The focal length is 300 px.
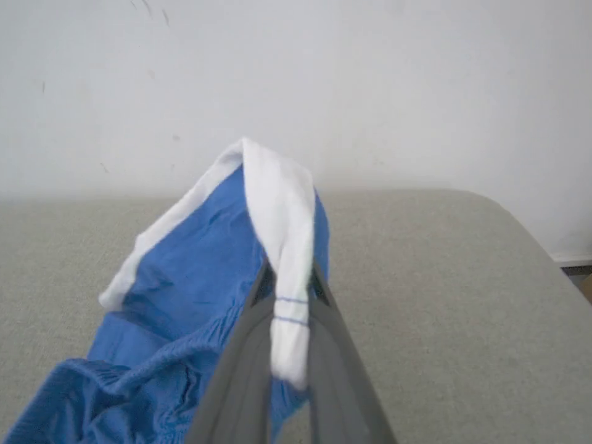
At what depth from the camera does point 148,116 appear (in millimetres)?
418

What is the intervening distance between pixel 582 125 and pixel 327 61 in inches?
16.83

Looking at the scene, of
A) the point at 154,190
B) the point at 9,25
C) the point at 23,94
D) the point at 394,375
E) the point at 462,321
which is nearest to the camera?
the point at 394,375

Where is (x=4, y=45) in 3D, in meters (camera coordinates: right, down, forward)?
(-0.348, -0.211, 0.339)

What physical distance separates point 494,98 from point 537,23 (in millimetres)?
98

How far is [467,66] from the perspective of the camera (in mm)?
399

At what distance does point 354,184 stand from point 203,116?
26.6 centimetres

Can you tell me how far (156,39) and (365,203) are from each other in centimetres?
32.6

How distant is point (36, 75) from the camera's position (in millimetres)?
366

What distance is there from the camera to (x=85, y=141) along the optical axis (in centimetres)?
43.4

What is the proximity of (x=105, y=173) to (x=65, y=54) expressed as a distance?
17.8 centimetres

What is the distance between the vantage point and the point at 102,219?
1.222 feet

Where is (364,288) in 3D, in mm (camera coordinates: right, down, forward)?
(67, 66, 300)

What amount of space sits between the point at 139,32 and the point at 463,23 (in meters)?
0.387

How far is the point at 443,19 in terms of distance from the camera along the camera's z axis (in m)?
0.359

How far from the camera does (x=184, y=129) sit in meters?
0.435

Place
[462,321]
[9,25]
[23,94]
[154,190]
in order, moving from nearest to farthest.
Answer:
[462,321] < [9,25] < [23,94] < [154,190]

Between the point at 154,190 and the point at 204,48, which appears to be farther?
the point at 154,190

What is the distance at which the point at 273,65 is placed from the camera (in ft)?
1.257

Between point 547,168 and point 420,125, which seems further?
point 547,168

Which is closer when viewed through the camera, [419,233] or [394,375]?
[394,375]

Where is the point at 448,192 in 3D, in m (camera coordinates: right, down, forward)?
(0.227, -0.044, 0.458)

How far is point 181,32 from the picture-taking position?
349mm
